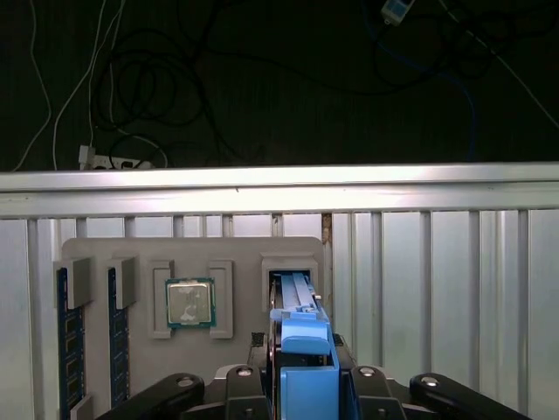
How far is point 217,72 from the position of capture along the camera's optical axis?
1.09 meters

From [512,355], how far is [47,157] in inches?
50.99

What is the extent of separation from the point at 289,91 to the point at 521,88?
74.7 centimetres

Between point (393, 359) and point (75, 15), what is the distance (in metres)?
1.34

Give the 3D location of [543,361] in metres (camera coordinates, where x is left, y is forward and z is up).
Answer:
(-0.217, 0.281, -0.121)

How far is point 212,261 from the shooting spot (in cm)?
26.2

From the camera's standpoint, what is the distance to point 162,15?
1087 mm

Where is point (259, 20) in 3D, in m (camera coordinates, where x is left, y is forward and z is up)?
(0.062, 1.080, 0.610)

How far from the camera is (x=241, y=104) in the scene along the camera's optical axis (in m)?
1.09

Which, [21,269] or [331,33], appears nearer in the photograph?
[21,269]

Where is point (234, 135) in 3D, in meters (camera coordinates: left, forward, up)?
(0.143, 1.095, 0.251)

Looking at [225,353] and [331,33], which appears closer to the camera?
[225,353]

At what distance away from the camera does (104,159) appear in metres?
1.10

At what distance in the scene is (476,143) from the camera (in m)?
1.10

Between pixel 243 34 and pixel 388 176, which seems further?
pixel 243 34

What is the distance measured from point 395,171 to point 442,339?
0.470 ft

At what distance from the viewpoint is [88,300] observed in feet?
0.87

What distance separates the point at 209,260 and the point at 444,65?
113.0cm

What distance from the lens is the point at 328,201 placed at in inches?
10.94

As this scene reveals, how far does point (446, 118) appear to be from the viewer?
3.602ft

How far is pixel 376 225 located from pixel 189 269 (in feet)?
0.50
